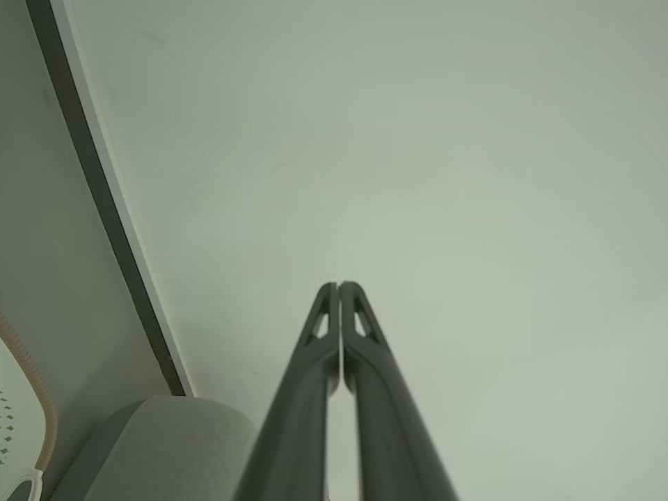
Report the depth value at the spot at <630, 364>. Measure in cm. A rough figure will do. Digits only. 83
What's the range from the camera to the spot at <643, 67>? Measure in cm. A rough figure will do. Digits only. 53
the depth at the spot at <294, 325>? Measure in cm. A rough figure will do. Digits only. 81
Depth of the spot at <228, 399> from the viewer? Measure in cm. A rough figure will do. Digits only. 95
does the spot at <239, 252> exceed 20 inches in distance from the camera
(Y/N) Y
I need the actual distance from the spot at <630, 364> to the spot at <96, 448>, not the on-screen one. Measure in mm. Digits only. 1218
